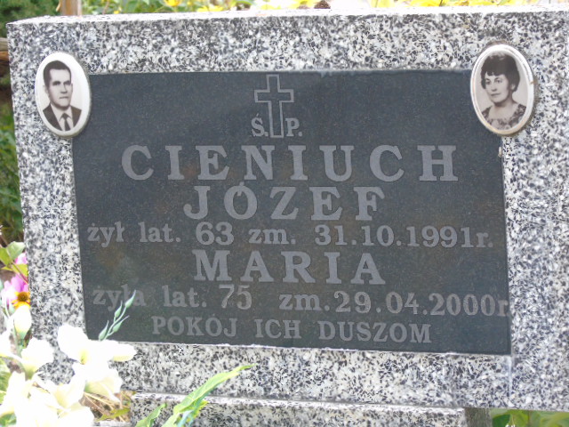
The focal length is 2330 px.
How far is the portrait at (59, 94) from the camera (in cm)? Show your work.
Edge pixels: (63, 52), (63, 137)
Actual span: about 11.5 cm
Span in pixels = 137 - 52 = 85 px
Depth = focal length * actual span / span in pixels = 2330 * 11.5 / 85 = 315.2 cm
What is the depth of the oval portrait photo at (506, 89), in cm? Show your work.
Edge pixels: (502, 43), (502, 136)
Actual span: about 11.6 cm
Span in pixels = 136 - 43 = 93 px
Depth = focal length * actual span / span in pixels = 2330 * 11.6 / 93 = 290.6 cm
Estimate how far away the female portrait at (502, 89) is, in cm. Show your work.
Edge pixels: (502, 43), (502, 135)
Actual span: about 11.5 cm
Span in pixels = 135 - 43 = 92 px
Depth = focal length * actual span / span in pixels = 2330 * 11.5 / 92 = 291.2 cm
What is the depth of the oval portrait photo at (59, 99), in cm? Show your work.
Edge pixels: (63, 52), (62, 137)
Actual span: about 11.5 cm
Span in pixels = sqrt((63 - 62)^2 + (137 - 52)^2) = 85 px
Depth = focal length * actual span / span in pixels = 2330 * 11.5 / 85 = 315.2 cm
